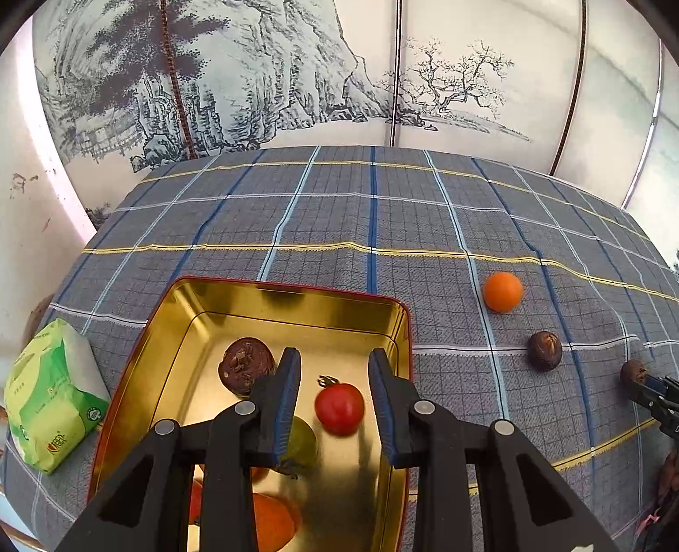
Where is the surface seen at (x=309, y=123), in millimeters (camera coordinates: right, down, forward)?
(-68, -352, 554)

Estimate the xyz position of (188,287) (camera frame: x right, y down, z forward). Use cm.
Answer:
(-11.7, 0.8, 18.7)

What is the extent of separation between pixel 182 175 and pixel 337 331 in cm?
44.7

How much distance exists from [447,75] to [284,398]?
0.679m

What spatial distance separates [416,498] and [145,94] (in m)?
0.820

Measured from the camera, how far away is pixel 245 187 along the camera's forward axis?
376 millimetres

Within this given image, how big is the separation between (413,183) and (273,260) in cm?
24.5

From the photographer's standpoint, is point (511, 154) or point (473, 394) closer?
point (473, 394)

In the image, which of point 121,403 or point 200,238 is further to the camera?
point 200,238

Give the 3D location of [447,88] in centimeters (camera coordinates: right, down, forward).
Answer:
(24.8, -43.6, 48.2)

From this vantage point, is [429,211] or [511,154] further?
[511,154]

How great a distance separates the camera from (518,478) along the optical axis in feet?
0.135

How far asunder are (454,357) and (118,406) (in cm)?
24.5

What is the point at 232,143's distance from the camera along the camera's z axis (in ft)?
1.858

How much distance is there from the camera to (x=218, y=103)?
484 millimetres

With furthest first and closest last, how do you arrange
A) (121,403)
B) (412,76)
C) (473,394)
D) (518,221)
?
(412,76) > (518,221) > (473,394) > (121,403)

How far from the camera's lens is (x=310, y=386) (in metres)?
0.180

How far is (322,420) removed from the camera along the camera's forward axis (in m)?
0.148

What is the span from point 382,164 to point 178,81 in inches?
19.87

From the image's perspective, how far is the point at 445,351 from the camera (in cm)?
19.7

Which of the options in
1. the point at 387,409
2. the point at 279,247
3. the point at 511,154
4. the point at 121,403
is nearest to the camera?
the point at 387,409

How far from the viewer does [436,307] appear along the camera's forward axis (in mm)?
228

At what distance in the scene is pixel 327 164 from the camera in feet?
1.388
